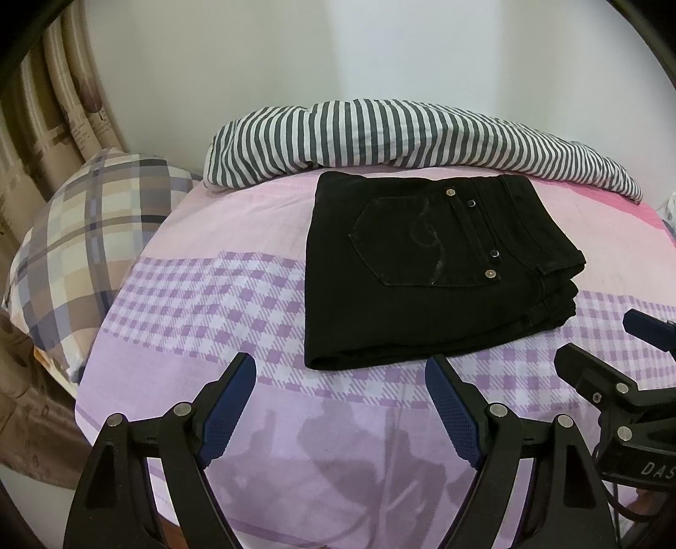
Prompt: Distance from camera to the bed seen at (237, 296): does it exceed 20cm?
A: Yes
B: No
Response: A

Prompt: What's the depth of the surface at (366, 186) in this frame?
A: 6cm
B: 13cm
C: 3cm
D: 27cm
Response: D

Prompt: is the surface at (553, 201) more distant from the lens than the surface at (390, 437)
A: Yes
B: No
Response: A

Prompt: Please tell me the depth of the surface at (185, 163) as seen from the camera.
A: 60cm
B: 42cm
C: 85cm
Response: A

Prompt: How far away from the viewer does the surface at (251, 409) sit?
A: 32cm
B: 55cm
C: 19cm
D: 94cm
Response: C

Prompt: What's the camera's distance to the surface at (204, 354)?
A: 21cm
B: 14cm
C: 9cm
Response: A

Prompt: How far are the bed seen at (237, 296) and the surface at (251, 409) from each other?
A: 21cm
B: 12cm
C: 4cm
D: 6cm
Response: B

Prompt: distance from camera to the surface at (279, 453)?
A: 32cm
B: 120cm
C: 16cm
D: 62cm
Response: C

